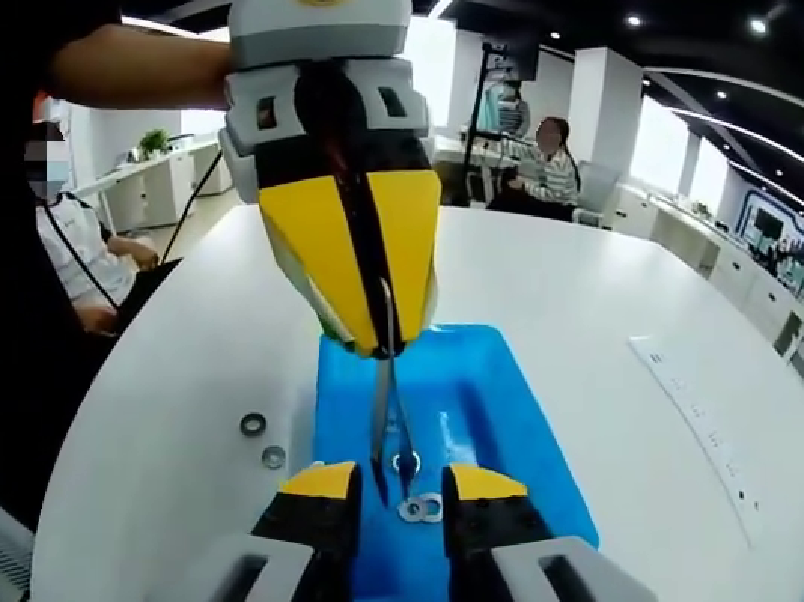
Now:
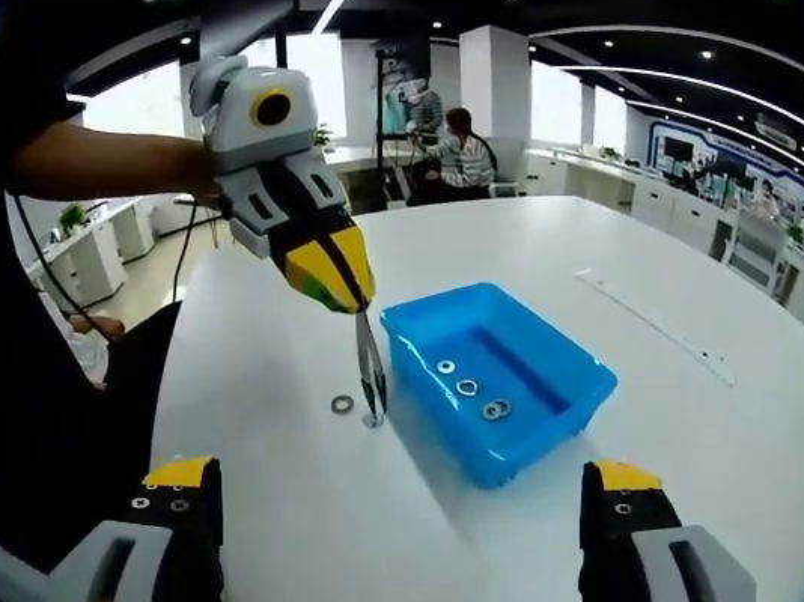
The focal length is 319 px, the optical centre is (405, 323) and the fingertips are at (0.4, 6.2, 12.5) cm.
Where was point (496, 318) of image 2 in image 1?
[488, 377]
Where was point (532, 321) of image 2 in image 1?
[524, 396]
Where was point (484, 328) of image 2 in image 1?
[471, 386]
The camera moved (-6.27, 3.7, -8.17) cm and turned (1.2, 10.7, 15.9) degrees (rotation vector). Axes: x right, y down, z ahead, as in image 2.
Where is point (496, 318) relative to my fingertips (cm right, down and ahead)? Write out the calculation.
Match in image 1: (488, 377)
Lens distortion: small
With the camera's turn undone = (488, 377) rotated by (-1.2, -10.7, -15.9) degrees = (440, 366)
Disparity in x = 440 − 496 = -56 px
Pixels from centre = 440 − 405 = 35 px
Depth = (focal length × move right − pixels from centre × move ahead) / disparity = (319 × (-6.27) − 35 × (-8.17)) / (-56) = (-2000.13 − (-285.95)) / (-56) = -1714.18 / (-56) = 30.6 cm
Right of the camera ≈ 9.0 cm
Down from the camera ≈ -0.5 cm
Offset = (right, down, depth) − fingertips = (9.0, -0.5, 30.6) − (0.4, 6.2, 12.5) = (8.6, -6.7, 18.1) cm
Would the fingertips close on that exact spot? no
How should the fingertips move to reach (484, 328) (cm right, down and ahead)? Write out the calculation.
Match in image 1: (471, 386)
Lens distortion: small
With the camera's turn undone = (471, 386) rotated by (-1.2, -10.7, -15.9) degrees = (427, 379)
Disparity in x = 427 − 484 = -57 px
Pixels from centre = 427 − 405 = 22 px
Depth = (focal length × move right − pixels from centre × move ahead) / disparity = (319 × (-6.27) − 22 × (-8.17)) / (-57) = (-2000.13 − (-179.74)) / (-57) = -1820.39 / (-57) = 31.9 cm
Right of the camera ≈ 8.1 cm
Down from the camera ≈ 0.6 cm
Offset = (right, down, depth) − fingertips = (8.1, 0.6, 31.9) − (0.4, 6.2, 12.5) = (7.7, -5.6, 19.4) cm
Would the fingertips close on that exact spot? no
